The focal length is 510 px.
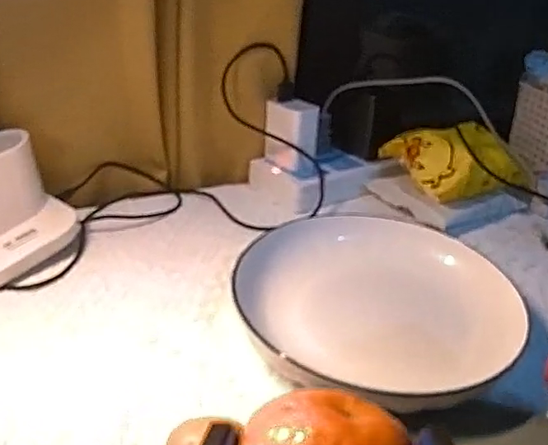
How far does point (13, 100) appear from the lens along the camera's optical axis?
1.173ft

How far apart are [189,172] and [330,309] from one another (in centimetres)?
21.3

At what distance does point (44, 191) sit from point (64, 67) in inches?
3.97

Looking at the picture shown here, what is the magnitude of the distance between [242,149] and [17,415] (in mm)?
308

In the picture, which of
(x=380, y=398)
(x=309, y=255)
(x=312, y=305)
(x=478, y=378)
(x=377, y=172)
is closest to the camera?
(x=380, y=398)

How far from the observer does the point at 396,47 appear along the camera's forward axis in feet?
1.846

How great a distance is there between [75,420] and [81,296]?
0.349 feet

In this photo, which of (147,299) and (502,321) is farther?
(147,299)

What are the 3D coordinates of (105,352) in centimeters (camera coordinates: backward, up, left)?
(-26.7, -6.9, 9.6)

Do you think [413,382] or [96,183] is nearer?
[413,382]

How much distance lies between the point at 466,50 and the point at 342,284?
0.466 meters

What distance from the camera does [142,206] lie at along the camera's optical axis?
0.428 meters

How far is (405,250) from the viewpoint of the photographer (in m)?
0.353

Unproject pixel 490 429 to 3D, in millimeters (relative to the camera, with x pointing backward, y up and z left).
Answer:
(-224, -103, -110)

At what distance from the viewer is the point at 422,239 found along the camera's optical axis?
1.159 ft

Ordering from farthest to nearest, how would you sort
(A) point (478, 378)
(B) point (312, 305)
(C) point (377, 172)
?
1. (C) point (377, 172)
2. (B) point (312, 305)
3. (A) point (478, 378)

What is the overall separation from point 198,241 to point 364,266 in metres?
0.126

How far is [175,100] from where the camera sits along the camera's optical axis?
1.386 ft

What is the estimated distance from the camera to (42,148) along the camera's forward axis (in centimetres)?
38.8

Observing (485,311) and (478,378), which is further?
(485,311)

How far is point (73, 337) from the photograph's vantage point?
27.5 cm

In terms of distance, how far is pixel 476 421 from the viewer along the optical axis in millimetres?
230

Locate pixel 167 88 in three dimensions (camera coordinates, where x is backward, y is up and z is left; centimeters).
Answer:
(-41.4, 11.5, 9.0)
